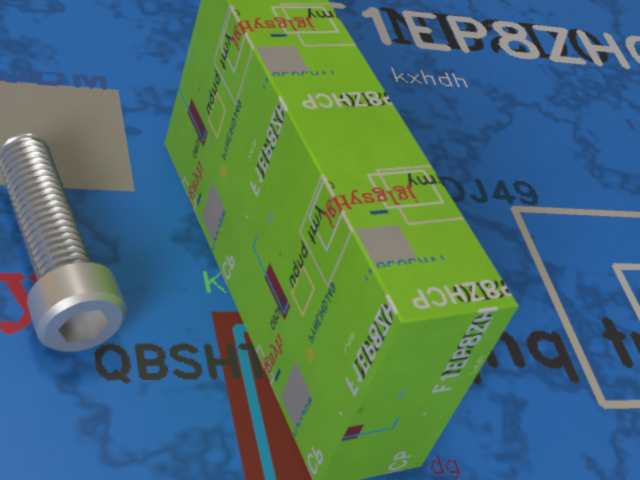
Estimate the distance from the camera to point [384, 206]. Roughly is fine. Answer in a sentence.
=> The z-distance from the camera to point [384, 206] is 14 inches.
Could you check if the bolt seen at [58, 253] is closer to the camera than 21 inches? Answer yes or no.
=> yes
Camera distance of point [260, 13]? Roughly is fine. Answer in a sentence.
=> The depth of point [260, 13] is 17 inches.
Find the distance between point [374, 241] and the camera. Roughly is fine. Answer in a sentence.
=> Point [374, 241] is at a depth of 14 inches.
Please identify which of point [470, 288] and point [182, 16] is nearest the camera. Answer in a sentence.
=> Between point [470, 288] and point [182, 16], the one that comes first in depth is point [470, 288].
Could you figure out which of point [168, 151] and point [81, 368] is farther away? Answer in a sentence.
=> In terms of distance to the camera, between point [168, 151] and point [81, 368] the larger belongs to point [168, 151].
